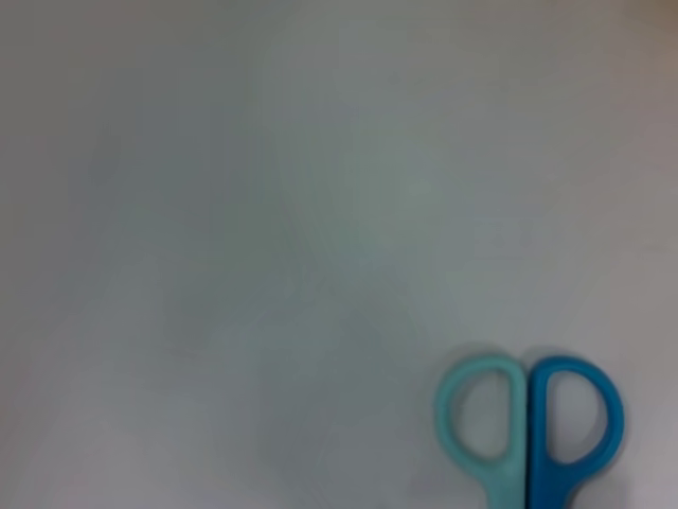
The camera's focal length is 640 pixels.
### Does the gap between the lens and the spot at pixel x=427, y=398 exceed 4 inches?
Yes.

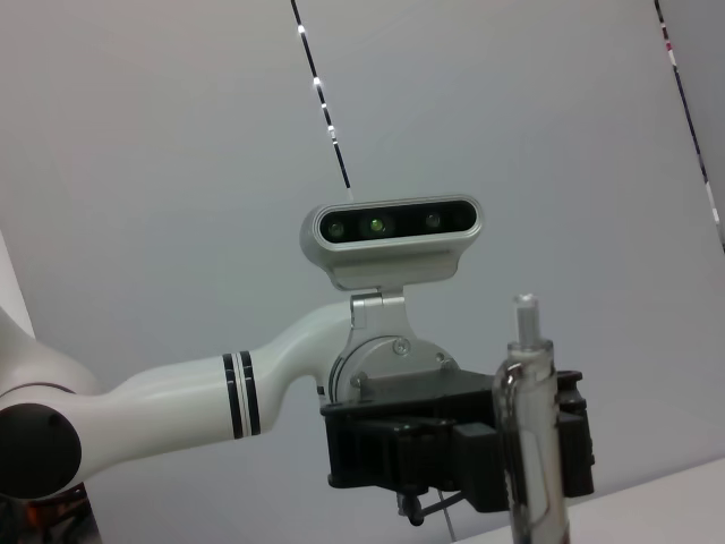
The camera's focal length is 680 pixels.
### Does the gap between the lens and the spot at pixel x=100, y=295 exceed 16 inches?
Yes.

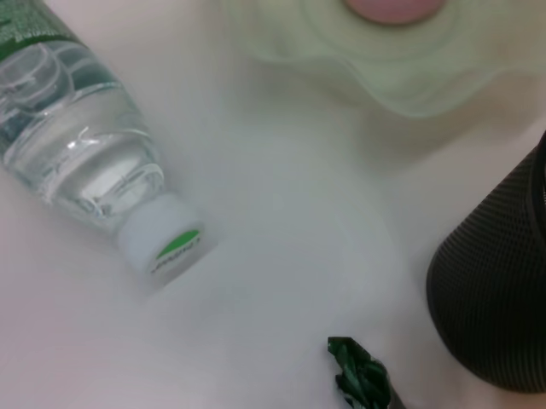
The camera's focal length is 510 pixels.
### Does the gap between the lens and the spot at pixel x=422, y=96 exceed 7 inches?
Yes.

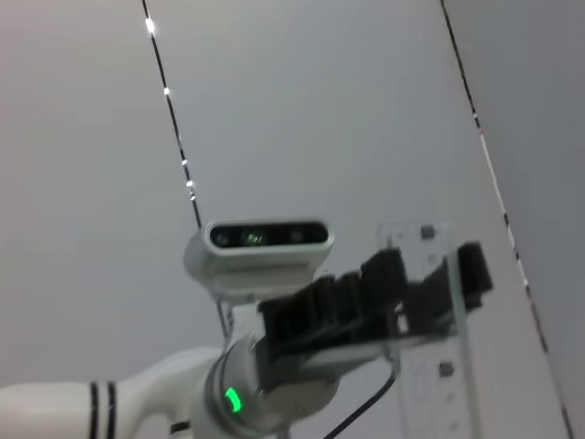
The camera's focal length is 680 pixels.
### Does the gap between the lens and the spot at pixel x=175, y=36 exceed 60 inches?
No.

